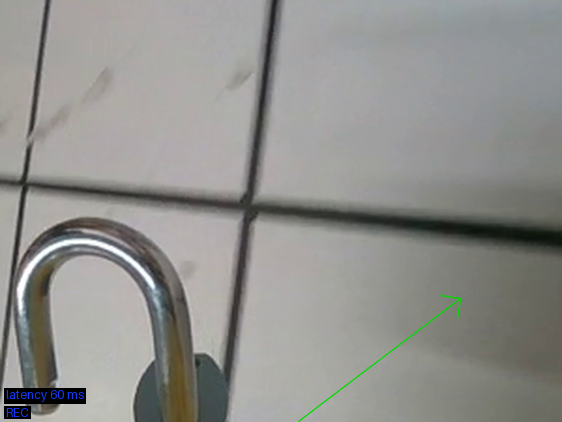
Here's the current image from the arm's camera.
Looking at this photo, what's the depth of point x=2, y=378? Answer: 22.9 centimetres
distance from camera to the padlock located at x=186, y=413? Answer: 8.2 centimetres
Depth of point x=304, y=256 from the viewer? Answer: 15.6 centimetres
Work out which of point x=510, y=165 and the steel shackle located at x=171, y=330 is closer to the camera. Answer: the steel shackle located at x=171, y=330
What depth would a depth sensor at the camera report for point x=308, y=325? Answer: 15.4 centimetres
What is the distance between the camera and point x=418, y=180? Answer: 14.1 centimetres
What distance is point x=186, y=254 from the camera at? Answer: 17.9 centimetres
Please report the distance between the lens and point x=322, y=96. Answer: 15.7 centimetres
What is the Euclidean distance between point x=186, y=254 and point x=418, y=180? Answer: 6.3 centimetres
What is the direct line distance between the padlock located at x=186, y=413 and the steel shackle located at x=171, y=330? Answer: 1.0 centimetres
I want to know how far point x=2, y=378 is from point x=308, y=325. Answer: 12.5 centimetres
